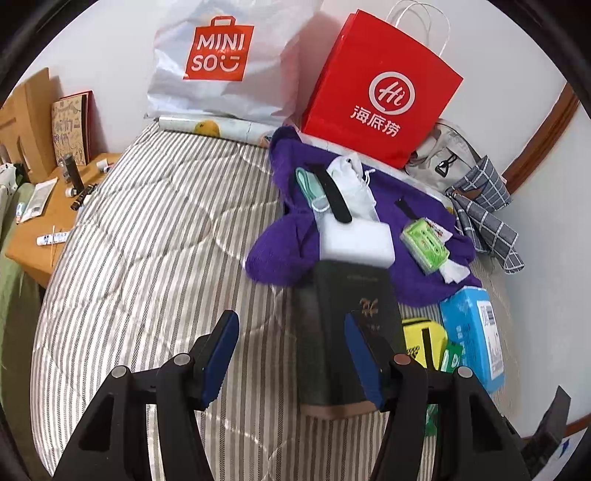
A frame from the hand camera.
### Kindly provide the distance between the white sponge block at x=355, y=244 and the white cloth at x=351, y=185.
(A) 0.087 meters
(B) 0.019 meters
(C) 0.041 meters
A

### Kindly provide the distance between the purple towel at x=288, y=241 and the red paper bag at x=377, y=96.
(A) 0.308 meters
(B) 0.147 meters
(C) 0.102 meters
(D) 0.213 meters
A

### Kindly provide the distance between the green tissue pack at x=425, y=248 and the spot at x=265, y=422.
(A) 0.174 meters
(B) 0.289 meters
(C) 0.479 meters
B

### Kindly provide the distance between the spot at x=117, y=287 and the spot at x=213, y=266.
(A) 0.028 meters
(B) 0.191 meters
(C) 0.101 meters
(D) 0.054 meters
C

### Kindly provide the distance between the spot at x=163, y=262 and the spot at x=437, y=190.
(A) 0.543 meters
(B) 0.319 meters
A

### Kindly provide the distance between the spot at x=312, y=312 and the spot at x=457, y=130.
(A) 0.921 meters
(B) 3.339 meters
(C) 1.754 meters
(D) 0.484 meters
D

### closer one? the purple towel at x=288, y=241 / the white cloth at x=351, y=185
(A) the purple towel
(B) the white cloth
A

